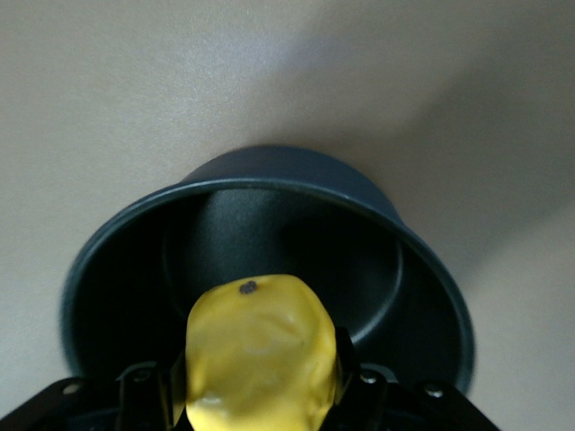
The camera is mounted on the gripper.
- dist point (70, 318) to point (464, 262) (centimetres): 21
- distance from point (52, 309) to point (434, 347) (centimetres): 26
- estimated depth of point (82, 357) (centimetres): 16
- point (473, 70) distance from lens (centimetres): 17
